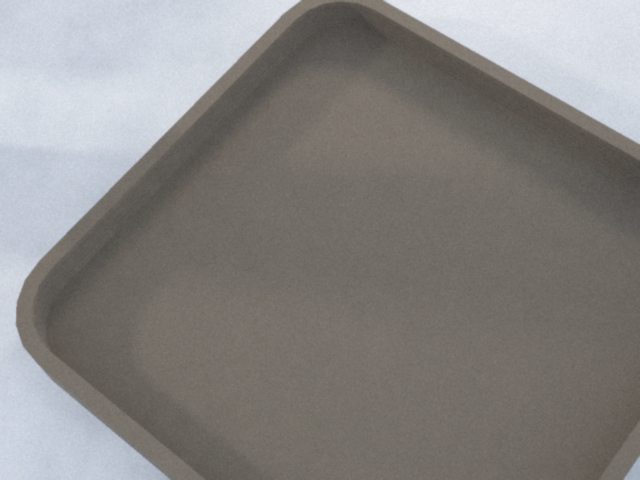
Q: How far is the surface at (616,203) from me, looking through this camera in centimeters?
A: ~45.8 cm
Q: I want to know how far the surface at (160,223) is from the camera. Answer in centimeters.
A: ~47.3 cm
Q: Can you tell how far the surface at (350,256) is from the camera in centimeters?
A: ~45.7 cm
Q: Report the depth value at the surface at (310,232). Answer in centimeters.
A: ~46.4 cm
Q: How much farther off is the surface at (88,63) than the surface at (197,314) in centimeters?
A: ~7.2 cm
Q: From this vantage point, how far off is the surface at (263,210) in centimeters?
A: ~47.2 cm
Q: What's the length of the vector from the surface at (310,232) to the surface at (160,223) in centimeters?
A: ~6.9 cm
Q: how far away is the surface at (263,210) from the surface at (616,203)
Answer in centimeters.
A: ~15.6 cm
